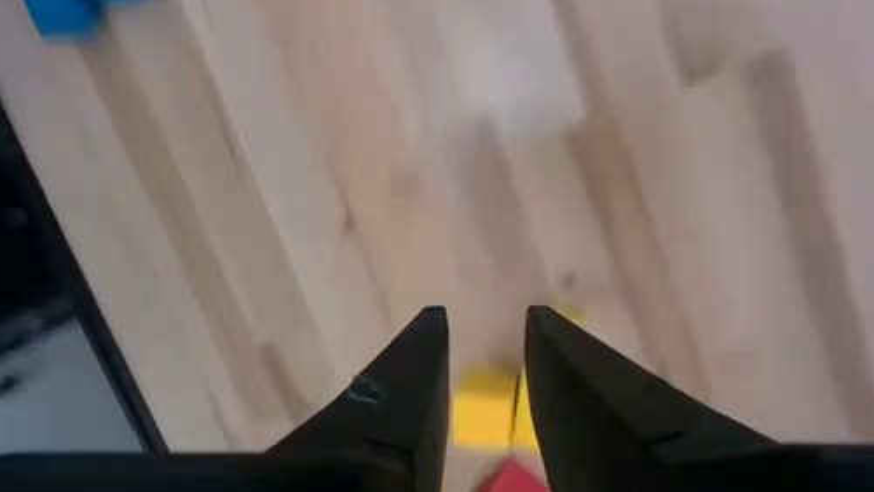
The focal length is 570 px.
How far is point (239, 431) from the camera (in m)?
0.355
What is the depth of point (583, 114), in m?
0.267
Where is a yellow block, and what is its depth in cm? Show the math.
Location: (487, 405)
Opposite edges: (479, 447), (486, 370)
Span in pixels = sqrt((486 - 479)^2 + (447 - 370)^2) = 77 px
Physical span ≈ 3.9 cm
Distance = focal length * physical span / span in pixels = 570 * 3.9 / 77 = 28.9 cm
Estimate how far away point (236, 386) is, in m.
0.347
